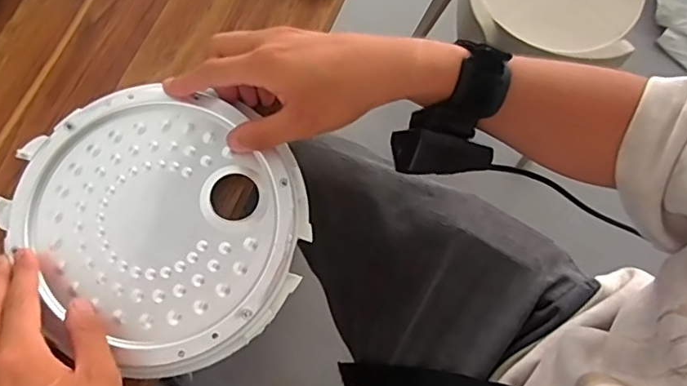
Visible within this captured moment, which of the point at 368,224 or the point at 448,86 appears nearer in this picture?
the point at 448,86

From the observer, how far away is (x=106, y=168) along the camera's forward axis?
36.2 centimetres

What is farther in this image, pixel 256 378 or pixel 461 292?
pixel 256 378

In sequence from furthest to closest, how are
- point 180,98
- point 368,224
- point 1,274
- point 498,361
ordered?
point 368,224 → point 498,361 → point 180,98 → point 1,274

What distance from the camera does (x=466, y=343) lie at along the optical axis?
0.51 meters

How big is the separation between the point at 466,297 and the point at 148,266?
1.002ft

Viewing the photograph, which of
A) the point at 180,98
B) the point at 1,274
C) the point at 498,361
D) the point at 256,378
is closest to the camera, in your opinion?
the point at 1,274

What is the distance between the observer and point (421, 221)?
0.55 meters

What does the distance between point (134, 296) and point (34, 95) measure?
0.564ft

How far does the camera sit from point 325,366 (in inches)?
40.75

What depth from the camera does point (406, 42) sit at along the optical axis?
33.7cm

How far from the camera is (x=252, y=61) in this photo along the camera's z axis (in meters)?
0.33

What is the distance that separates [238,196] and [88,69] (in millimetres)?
157

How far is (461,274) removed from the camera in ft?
1.74

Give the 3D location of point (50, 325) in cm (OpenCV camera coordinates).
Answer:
(-18.1, 8.1, 32.6)

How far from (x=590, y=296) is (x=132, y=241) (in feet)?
1.33

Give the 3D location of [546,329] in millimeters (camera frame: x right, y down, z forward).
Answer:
(182, 122, 500)

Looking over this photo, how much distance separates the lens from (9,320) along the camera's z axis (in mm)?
291

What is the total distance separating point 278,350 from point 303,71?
801mm

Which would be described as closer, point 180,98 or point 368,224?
point 180,98

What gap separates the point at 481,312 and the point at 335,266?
0.15 m

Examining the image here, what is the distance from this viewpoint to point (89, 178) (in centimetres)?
35.9

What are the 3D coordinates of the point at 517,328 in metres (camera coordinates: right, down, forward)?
(0.155, 0.121, 0.499)
